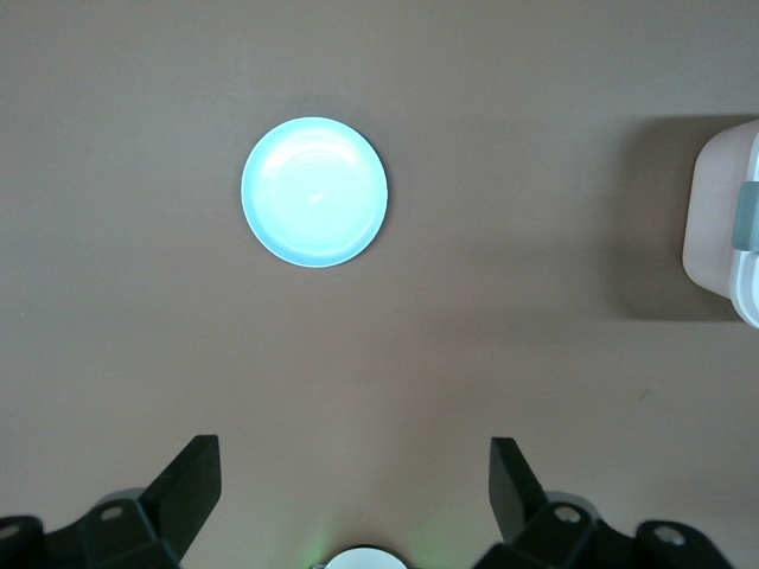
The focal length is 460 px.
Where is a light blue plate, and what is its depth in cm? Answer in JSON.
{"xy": [314, 183], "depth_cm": 58.7}
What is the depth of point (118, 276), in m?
0.633
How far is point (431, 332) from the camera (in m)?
0.628
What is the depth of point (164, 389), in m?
0.667
